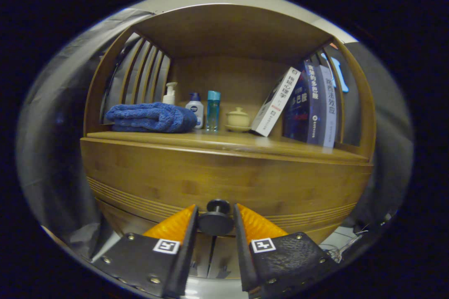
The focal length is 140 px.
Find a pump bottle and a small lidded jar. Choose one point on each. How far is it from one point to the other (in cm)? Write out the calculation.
Pump bottle: pixel (169, 93), depth ≈ 39.0 cm
Small lidded jar: pixel (238, 118), depth ≈ 36.4 cm
Offset in the image plane ≈ 24.7 cm
Depth offset = 39.0 − 36.4 = 2.6 cm
Distance = √(offset in the image plane² + depth offset²) = √(24.7² + 2.6²) = 24.8 cm
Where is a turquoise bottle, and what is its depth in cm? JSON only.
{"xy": [213, 110], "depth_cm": 38.8}
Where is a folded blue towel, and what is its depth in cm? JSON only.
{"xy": [152, 117], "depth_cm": 20.1}
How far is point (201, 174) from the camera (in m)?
0.140
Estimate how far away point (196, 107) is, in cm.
40.0
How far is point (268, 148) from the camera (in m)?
0.140
